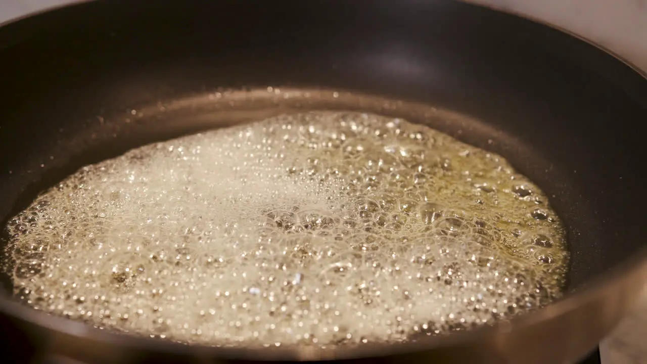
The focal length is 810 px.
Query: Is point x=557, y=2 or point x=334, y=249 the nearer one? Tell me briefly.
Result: Between point x=334, y=249 and point x=557, y=2, the nearer to the camera turns out to be point x=334, y=249.
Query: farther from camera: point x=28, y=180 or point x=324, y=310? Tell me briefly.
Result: Between point x=28, y=180 and point x=324, y=310, the more distant from the lens is point x=28, y=180.
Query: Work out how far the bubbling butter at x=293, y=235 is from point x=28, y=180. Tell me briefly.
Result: A string stretched from the bubbling butter at x=293, y=235 to point x=28, y=180 would measure 0.104 m.
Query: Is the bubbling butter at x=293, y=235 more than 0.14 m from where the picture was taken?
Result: yes
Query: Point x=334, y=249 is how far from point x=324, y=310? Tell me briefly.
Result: The 3D distance between point x=324, y=310 and point x=334, y=249 comes to 0.027 m.
